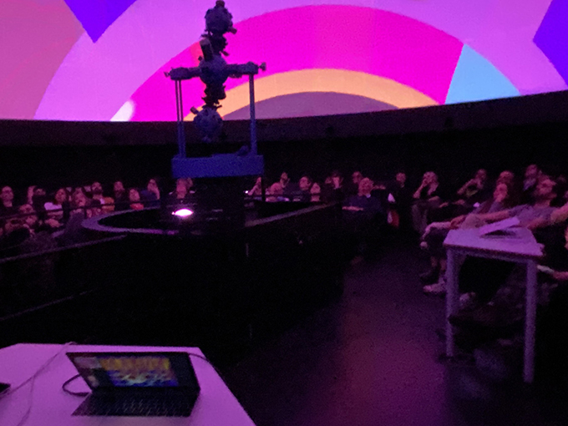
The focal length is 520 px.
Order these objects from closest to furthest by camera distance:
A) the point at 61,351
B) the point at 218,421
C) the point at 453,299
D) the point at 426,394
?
the point at 218,421, the point at 61,351, the point at 426,394, the point at 453,299

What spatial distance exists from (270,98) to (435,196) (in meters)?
4.38

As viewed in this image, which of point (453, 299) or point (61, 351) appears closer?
point (61, 351)

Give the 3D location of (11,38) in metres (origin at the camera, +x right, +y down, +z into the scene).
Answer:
(-4.79, -3.04, 8.94)

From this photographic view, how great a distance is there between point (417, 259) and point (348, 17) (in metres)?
5.12

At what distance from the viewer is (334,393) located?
375cm

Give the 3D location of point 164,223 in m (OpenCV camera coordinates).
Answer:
(-1.32, 0.12, 5.65)

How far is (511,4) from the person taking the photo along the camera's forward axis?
9.37 metres

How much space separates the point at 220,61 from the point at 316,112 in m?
6.67

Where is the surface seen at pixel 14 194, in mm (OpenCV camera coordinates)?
(-4864, -330, 9135)

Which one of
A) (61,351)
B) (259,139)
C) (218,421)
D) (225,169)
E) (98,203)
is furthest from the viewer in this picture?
(259,139)

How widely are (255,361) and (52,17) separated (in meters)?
7.84

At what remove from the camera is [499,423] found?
3.28 meters

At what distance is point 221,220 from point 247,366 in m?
1.38

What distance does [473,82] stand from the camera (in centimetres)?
1069

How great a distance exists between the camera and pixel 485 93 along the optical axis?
10638 millimetres

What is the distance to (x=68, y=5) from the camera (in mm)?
9281

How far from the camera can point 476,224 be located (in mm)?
5943

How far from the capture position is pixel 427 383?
3888 mm

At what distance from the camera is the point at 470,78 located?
1069cm

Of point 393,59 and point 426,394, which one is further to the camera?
point 393,59

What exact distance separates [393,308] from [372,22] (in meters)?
6.82

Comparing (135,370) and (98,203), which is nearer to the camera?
(135,370)
